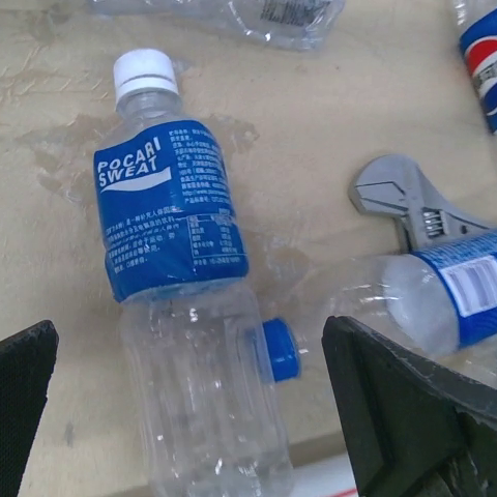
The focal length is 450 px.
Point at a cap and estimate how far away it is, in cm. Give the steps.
Position in the image: (142, 66)
Edges: (114, 77), (173, 69)
Size in pixels = √((173 − 114)² + (77 − 69)²) = 60 px
Physical size ≈ 2.9 cm
Depth = focal length × physical size / size in pixels = 450 × 2.9 / 60 = 21.8 cm
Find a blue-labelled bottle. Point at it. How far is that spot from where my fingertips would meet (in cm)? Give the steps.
Where the fingertips would meet: pixel (198, 324), depth ≈ 14.8 cm
Blue-labelled bottle: pixel (176, 258), depth ≈ 17.9 cm
Forward = object depth − fingertip depth = 17.9 − 14.8 = 3.1 cm
Right of the fingertips ≈ -1.0 cm
Down from the fingertips ≈ -2.1 cm
Straight-line distance = √(forward² + right² + down²) = √(3.1² + (-1.0)² + (-2.1)²) = 3.9 cm
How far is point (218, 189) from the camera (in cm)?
18.9
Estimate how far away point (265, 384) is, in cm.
21.2
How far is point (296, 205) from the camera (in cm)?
27.0
